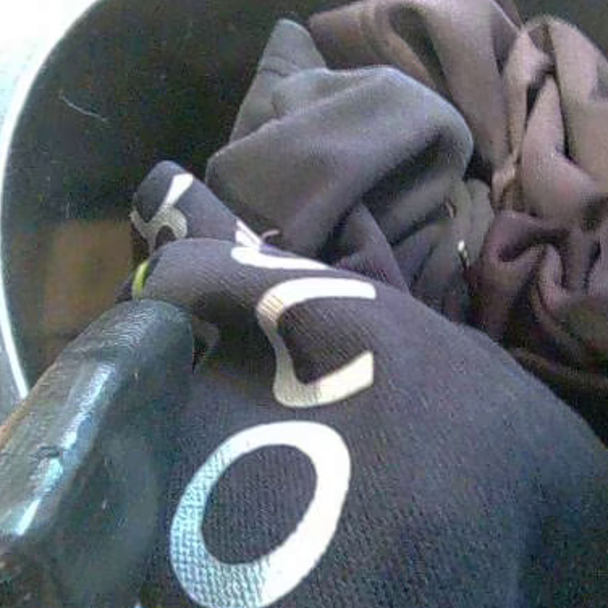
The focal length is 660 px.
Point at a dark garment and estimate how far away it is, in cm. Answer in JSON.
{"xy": [342, 165], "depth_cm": 17.1}
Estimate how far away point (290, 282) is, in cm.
11.2
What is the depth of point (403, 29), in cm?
19.8
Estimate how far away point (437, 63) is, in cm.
20.2
